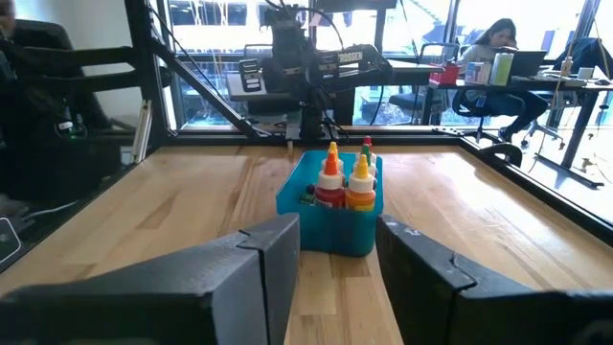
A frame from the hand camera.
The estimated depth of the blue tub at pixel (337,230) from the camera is 355 millimeters.
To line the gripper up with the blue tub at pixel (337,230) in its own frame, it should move 17 millimeters right and 130 millimeters down.
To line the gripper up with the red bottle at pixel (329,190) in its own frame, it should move 7 millimeters right and 86 millimeters down.
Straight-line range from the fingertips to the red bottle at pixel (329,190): 242 millimeters.
